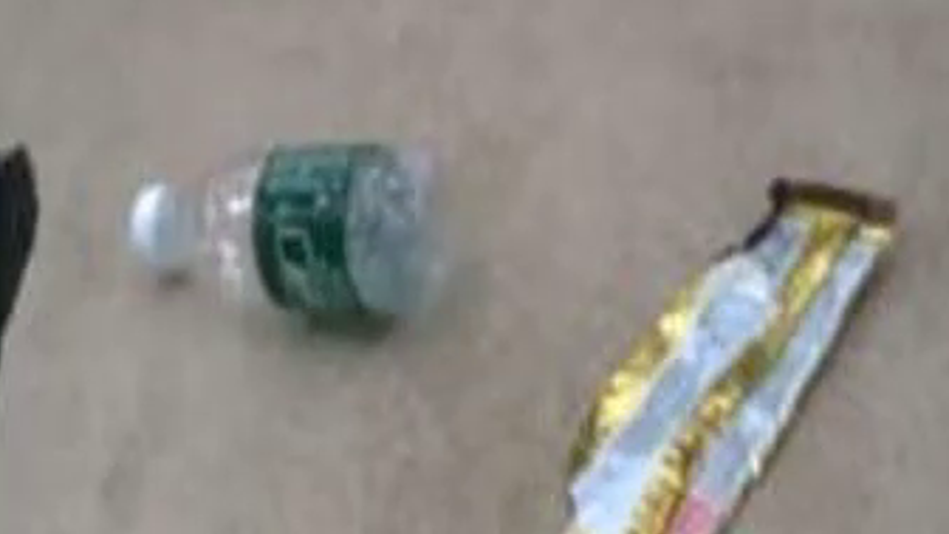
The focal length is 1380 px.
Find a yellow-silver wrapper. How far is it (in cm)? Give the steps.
Location: (684, 422)
Endpoints: (639, 345), (783, 428)
Size in pixels = sqrt((783 - 639)^2 + (428 - 345)^2) = 166 px
Real size: about 6.9 cm
Distance from the camera = focal length * real size / size in pixels = 1380 * 6.9 / 166 = 57.4 cm
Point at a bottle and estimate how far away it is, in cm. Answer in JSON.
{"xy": [317, 233], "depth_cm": 61.3}
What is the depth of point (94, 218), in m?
0.757
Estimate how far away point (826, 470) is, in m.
0.538
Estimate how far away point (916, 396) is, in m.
0.559
